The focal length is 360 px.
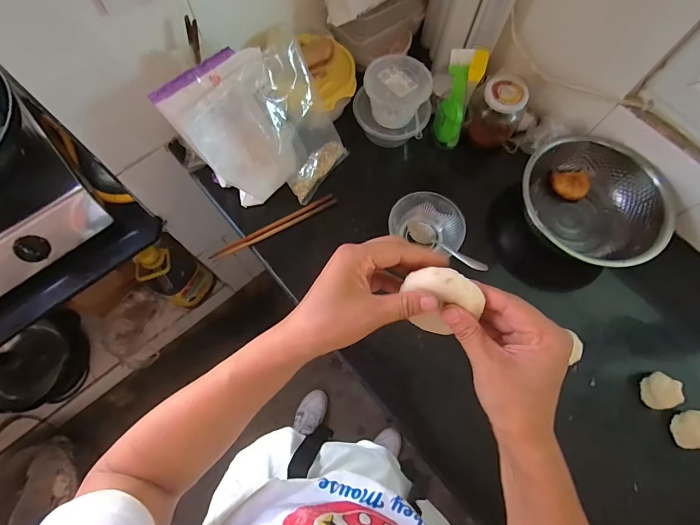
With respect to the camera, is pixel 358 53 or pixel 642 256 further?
pixel 358 53

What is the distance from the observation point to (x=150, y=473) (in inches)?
11.31

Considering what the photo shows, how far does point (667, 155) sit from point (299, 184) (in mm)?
607

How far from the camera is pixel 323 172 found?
25.30 inches

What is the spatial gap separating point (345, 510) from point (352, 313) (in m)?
0.16

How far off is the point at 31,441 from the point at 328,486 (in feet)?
4.09

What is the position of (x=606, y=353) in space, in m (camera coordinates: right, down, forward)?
(0.401, 0.142, 0.562)

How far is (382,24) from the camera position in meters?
0.64

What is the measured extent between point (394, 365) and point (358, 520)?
0.28 metres

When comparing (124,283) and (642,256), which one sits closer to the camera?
(642,256)

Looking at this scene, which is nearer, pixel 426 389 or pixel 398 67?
pixel 426 389

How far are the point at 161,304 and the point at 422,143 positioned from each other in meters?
1.01

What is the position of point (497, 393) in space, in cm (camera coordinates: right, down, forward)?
(10.7, 9.4, 25.8)

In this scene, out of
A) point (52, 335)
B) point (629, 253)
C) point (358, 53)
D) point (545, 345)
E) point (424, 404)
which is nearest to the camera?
point (545, 345)

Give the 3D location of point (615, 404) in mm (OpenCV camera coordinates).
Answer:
(396, 211, 534)

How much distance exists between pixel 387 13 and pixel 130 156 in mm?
514

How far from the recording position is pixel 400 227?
614 mm

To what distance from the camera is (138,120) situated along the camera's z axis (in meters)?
0.59

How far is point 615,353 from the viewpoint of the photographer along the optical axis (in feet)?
1.84

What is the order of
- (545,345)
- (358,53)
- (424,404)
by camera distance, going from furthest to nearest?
(358,53) → (424,404) → (545,345)

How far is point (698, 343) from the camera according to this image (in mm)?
756

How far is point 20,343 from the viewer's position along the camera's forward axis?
1.04 metres

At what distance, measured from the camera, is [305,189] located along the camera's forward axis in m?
0.63
